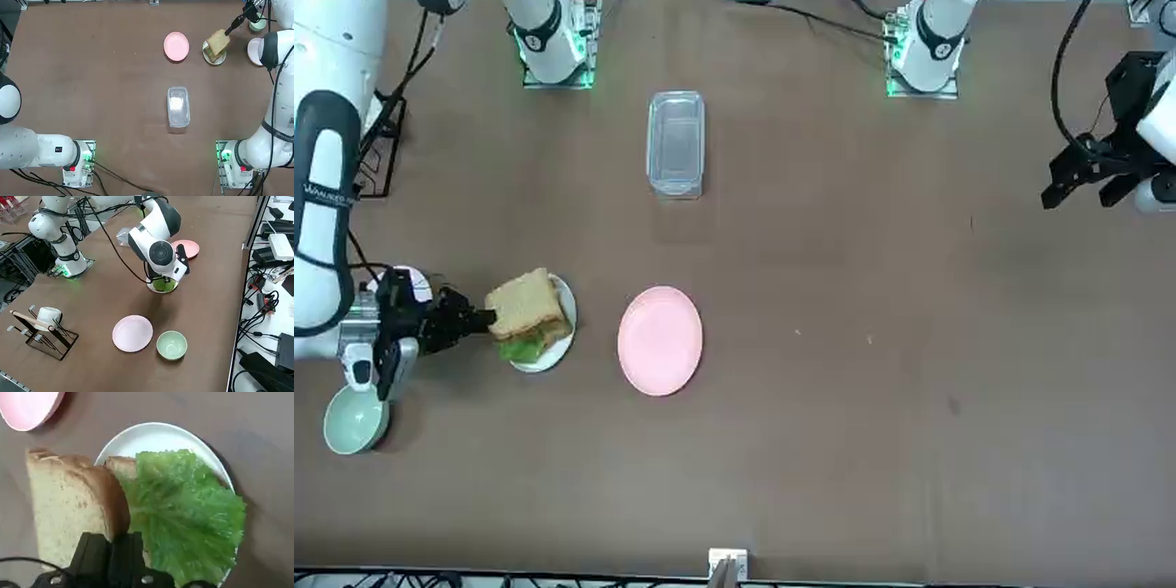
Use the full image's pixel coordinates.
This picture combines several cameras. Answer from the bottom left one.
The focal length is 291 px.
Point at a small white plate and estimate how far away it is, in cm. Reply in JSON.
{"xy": [177, 434], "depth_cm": 27.7}
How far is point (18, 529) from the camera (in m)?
0.493
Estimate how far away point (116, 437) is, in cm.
31.8
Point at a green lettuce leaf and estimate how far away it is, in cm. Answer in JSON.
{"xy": [184, 511], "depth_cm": 24.2}
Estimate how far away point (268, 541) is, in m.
0.235
